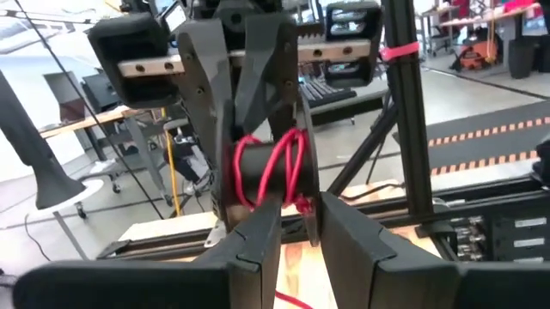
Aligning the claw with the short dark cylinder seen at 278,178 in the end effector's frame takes 9 mm left and 9 mm up.
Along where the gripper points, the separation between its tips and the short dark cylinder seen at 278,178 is 6 mm.
